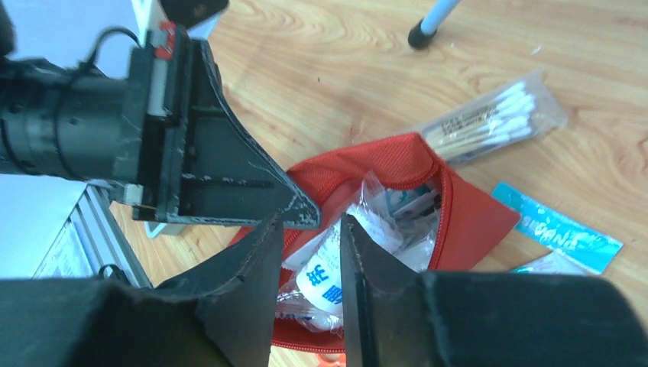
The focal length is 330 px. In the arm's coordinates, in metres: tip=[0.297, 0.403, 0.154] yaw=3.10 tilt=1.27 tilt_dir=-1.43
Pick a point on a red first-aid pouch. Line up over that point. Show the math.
Red first-aid pouch: at (477, 221)
Going straight down, the gripper lands at: (403, 253)
Offset right in the picture ≈ 0.064 m
Offset up in the picture ≈ 0.006 m
Picture right, in the arm's axes = (cos(yaw), sin(yaw)) = (cos(3.10), sin(3.10)) = (-0.999, 0.042)
Picture up, in the arm's axes = (-sin(yaw), cos(yaw)) = (-0.042, -0.999)
Move = offset right · picture right + offset up · picture up = 0.064 · (-0.999, 0.042) + 0.006 · (-0.042, -0.999) = (-0.064, -0.003) m
Goal = tip + move = (0.297, 0.403) + (-0.064, -0.003) = (0.233, 0.400) m
Length of the move = √((-0.064)² + (-0.003)²) = 0.064 m
Lined up to begin with (within 0.02 m)? 0.064 ≥ 0.02, so no
